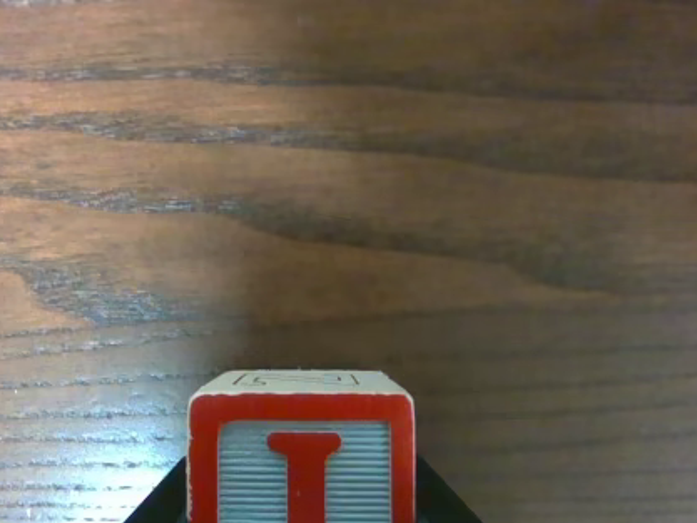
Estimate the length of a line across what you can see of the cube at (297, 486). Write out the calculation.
Physical span ~ 3.0 cm
Opposite edges: (188, 486), (413, 486)
Span in the image = 413 - 188 = 225 px
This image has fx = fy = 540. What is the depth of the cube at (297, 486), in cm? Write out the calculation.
Distance from the camera = focal length * physical span / span in the image = 540 * 3.0 / 225 = 7.2 cm
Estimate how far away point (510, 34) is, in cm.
9.8
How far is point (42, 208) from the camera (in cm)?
10.4
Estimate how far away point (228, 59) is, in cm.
10.1
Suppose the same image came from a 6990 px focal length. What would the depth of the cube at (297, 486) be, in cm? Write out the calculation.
Distance from the camera = focal length * physical span / span in the image = 6990 * 3.0 / 225 = 93.2 cm
